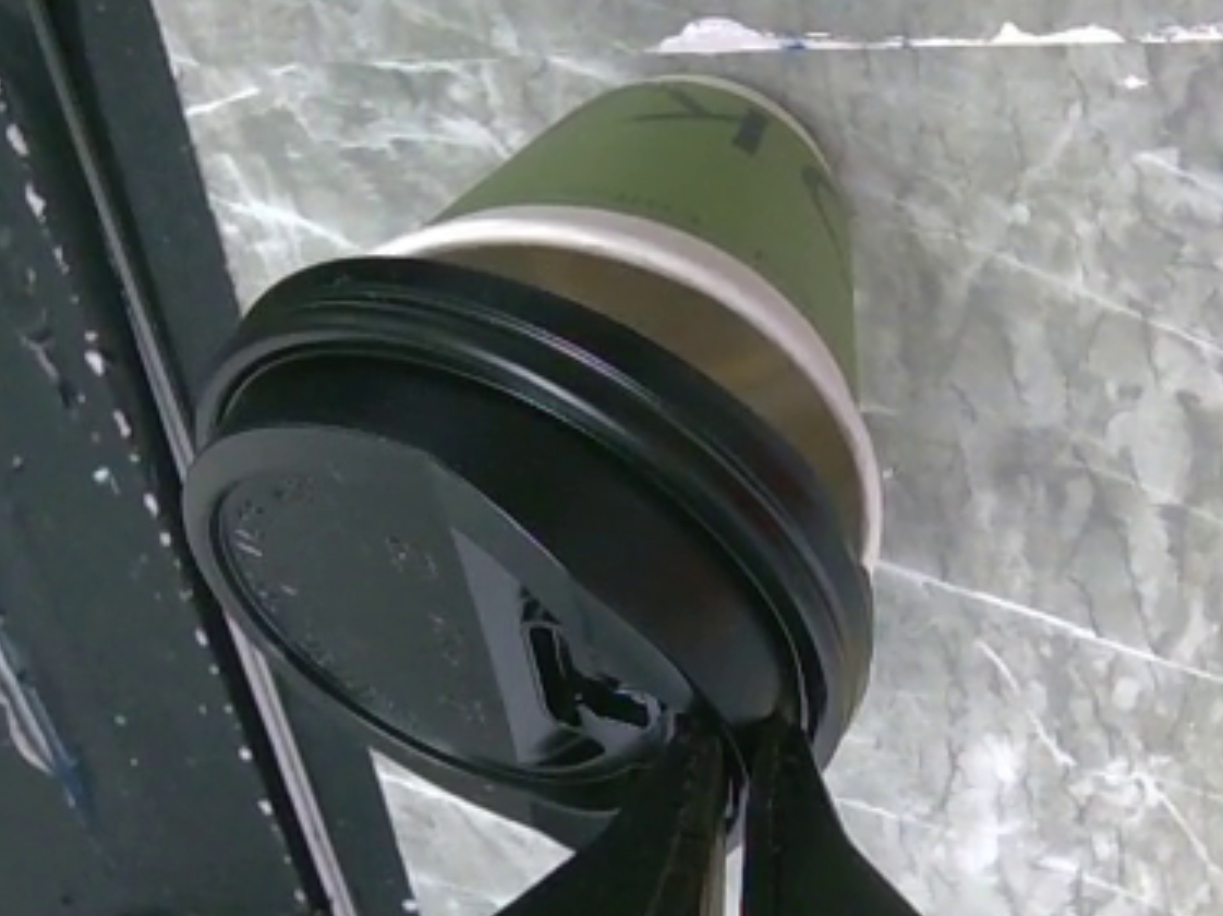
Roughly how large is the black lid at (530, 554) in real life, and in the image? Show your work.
Actual span ≈ 8.1 cm
Opposite edges: (214, 376), (841, 729)
Span in the image = √((841 - 214)² + (729 - 376)²) = 720 px
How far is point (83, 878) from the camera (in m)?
0.407
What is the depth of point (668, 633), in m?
0.132
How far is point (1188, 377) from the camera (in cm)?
27.1
